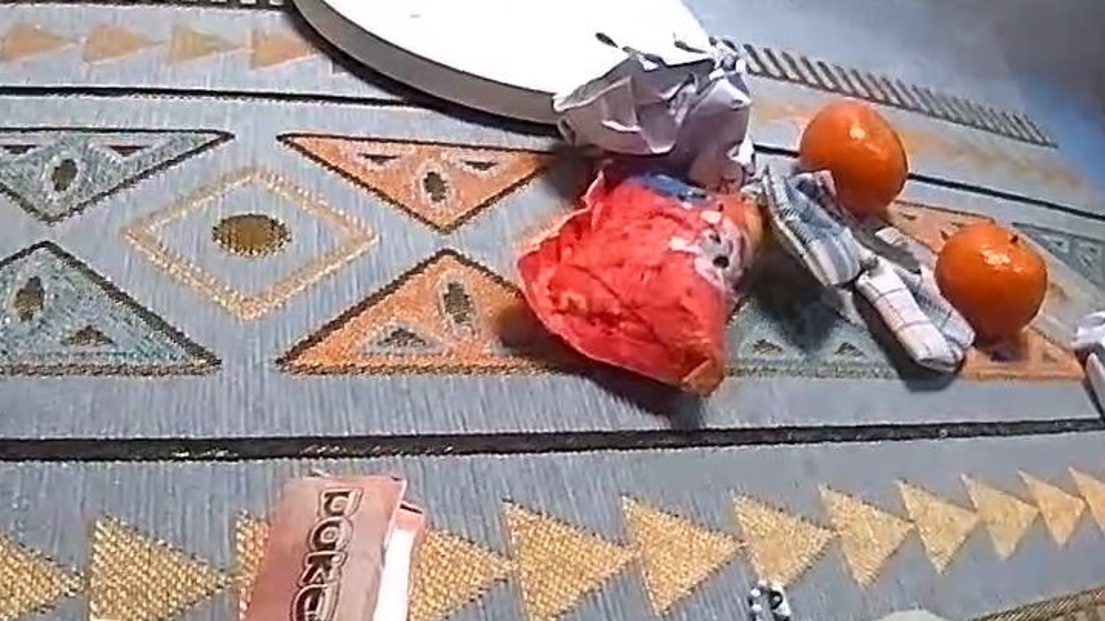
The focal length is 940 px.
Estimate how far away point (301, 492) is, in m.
0.13
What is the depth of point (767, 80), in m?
0.37
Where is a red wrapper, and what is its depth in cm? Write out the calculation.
Location: (637, 271)
Endpoints: (529, 246), (735, 297)
Size in pixels = sqrt((735 - 529)**2 + (297 - 246)**2) = 212 px
True size ~ 5.2 cm
Distance = focal length * true size / size in pixels = 940 * 5.2 / 212 = 23.1 cm
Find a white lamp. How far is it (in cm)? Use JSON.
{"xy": [483, 8], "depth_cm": 30.9}
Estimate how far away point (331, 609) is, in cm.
11.6
